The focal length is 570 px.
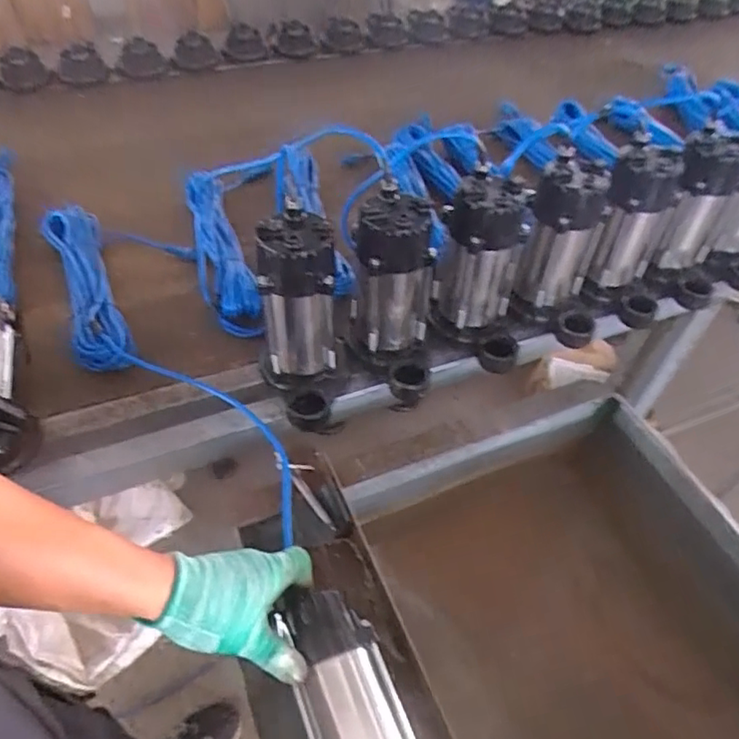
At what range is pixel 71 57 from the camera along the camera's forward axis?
123.6 cm

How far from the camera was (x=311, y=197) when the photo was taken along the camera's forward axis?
3.482ft

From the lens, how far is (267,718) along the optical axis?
53.8 centimetres

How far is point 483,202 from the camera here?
715 millimetres

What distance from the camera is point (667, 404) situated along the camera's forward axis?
1.57m

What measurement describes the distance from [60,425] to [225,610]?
0.40 meters

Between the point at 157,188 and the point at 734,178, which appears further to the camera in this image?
the point at 157,188

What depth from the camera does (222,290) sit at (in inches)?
34.90

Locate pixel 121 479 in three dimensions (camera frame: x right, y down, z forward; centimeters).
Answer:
(-31.5, 14.0, 72.6)

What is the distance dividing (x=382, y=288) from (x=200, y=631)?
0.43 metres

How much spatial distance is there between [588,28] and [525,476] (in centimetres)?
139.5

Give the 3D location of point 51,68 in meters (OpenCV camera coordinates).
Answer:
(-0.694, -0.656, 1.249)

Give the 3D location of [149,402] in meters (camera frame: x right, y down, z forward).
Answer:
(-0.289, 0.044, 0.754)

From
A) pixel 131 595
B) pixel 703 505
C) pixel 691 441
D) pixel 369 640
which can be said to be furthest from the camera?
pixel 691 441

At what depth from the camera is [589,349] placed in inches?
65.26

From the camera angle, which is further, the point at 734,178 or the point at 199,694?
the point at 199,694

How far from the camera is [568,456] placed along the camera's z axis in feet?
3.41

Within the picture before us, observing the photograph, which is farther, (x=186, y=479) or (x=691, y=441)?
(x=691, y=441)

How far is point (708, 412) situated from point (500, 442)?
1.06 meters

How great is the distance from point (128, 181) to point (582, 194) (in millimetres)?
852

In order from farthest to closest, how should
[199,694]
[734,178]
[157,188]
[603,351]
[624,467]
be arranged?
[603,351]
[199,694]
[157,188]
[624,467]
[734,178]

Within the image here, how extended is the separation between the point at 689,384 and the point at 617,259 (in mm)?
867

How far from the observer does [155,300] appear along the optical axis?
910 mm
